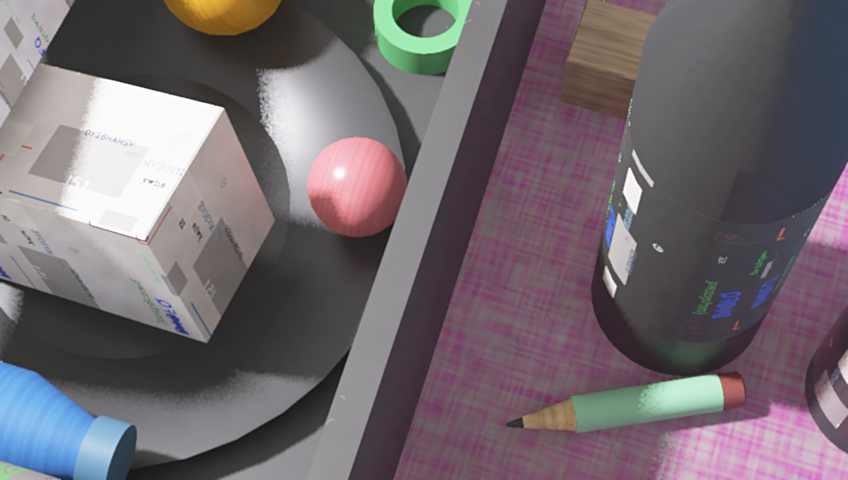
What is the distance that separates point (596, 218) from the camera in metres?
0.633

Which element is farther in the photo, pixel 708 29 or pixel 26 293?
pixel 26 293

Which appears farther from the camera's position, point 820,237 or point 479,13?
point 820,237

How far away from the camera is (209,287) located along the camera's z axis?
56.4cm

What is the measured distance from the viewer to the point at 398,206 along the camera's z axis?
0.592 meters

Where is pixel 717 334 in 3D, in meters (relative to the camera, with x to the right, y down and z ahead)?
(0.117, 0.038, 0.557)

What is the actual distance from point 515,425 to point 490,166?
0.122 meters

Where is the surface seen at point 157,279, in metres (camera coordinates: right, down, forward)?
(-0.103, 0.015, 0.537)

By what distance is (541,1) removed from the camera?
663 millimetres

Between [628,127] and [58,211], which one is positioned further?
[58,211]

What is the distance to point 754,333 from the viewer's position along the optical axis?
59.0 centimetres

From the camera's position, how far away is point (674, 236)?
0.489 m

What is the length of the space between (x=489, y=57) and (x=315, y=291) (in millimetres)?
137

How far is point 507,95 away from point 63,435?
24.2 cm

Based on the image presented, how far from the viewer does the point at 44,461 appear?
0.535 metres

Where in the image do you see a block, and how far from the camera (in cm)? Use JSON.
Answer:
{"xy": [605, 58], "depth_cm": 62.7}

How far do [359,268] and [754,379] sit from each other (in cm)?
17.7

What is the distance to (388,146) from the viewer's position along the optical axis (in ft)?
2.068
